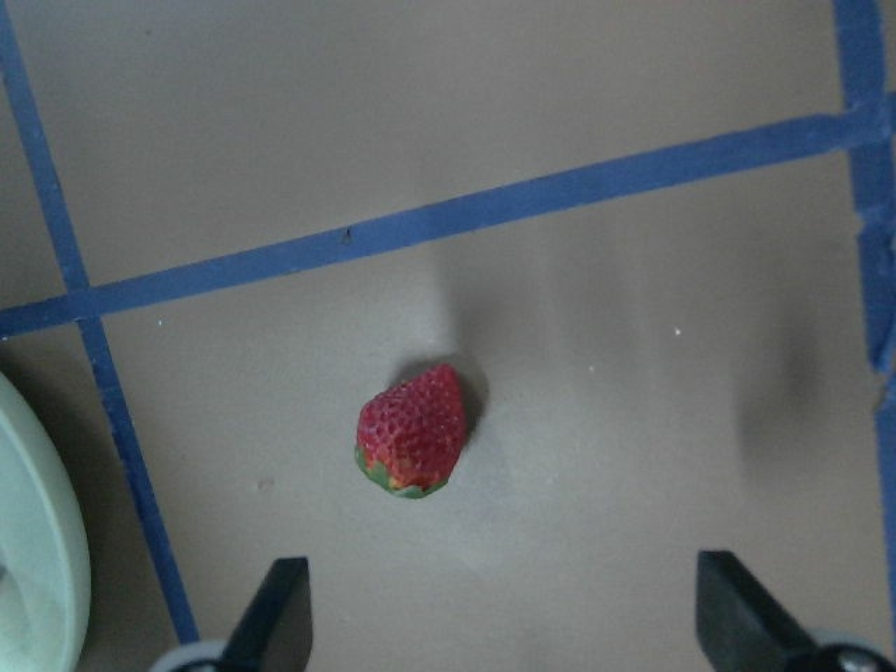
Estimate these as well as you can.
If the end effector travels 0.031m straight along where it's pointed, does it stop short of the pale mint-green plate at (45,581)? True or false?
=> True
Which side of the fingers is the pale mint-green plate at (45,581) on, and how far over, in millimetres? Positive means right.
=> -162
